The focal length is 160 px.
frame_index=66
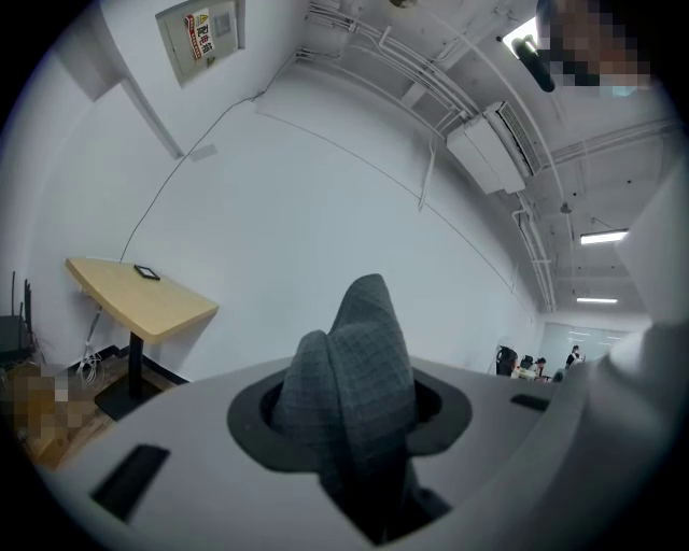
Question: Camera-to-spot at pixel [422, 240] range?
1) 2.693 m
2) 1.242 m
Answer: 2) 1.242 m

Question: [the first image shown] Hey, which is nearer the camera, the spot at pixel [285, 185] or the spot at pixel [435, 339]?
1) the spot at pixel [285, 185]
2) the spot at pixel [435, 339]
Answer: 1) the spot at pixel [285, 185]

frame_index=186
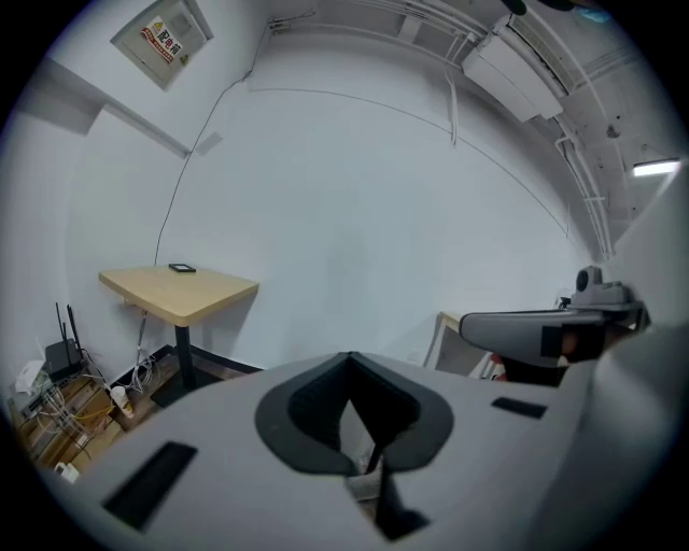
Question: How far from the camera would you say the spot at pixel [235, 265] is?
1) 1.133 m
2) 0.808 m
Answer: 2) 0.808 m

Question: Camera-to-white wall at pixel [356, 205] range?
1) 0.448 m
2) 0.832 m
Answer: 2) 0.832 m

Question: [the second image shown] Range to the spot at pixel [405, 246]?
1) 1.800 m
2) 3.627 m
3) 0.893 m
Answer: 3) 0.893 m

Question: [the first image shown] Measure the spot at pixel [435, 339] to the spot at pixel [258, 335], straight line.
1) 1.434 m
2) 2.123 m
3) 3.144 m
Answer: 1) 1.434 m

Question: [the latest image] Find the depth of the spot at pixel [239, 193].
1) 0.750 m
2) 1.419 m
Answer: 1) 0.750 m

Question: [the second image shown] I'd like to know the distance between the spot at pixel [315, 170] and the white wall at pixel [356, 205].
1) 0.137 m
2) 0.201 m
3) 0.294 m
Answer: 3) 0.294 m

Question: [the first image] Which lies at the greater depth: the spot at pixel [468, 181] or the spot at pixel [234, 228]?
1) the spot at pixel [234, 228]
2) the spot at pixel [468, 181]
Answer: 2) the spot at pixel [468, 181]

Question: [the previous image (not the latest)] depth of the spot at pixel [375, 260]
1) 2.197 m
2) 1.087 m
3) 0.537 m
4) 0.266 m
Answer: 2) 1.087 m

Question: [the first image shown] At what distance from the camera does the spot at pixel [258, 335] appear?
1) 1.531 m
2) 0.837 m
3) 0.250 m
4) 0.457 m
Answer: 2) 0.837 m

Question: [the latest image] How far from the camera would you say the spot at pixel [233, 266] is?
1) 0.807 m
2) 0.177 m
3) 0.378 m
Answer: 1) 0.807 m

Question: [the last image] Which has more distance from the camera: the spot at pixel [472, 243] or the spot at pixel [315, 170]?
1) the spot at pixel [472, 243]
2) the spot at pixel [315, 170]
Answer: 1) the spot at pixel [472, 243]

